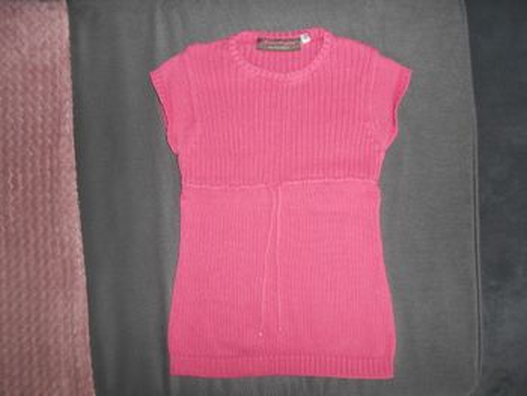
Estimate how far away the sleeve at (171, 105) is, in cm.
74.0
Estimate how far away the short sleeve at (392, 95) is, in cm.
74.0
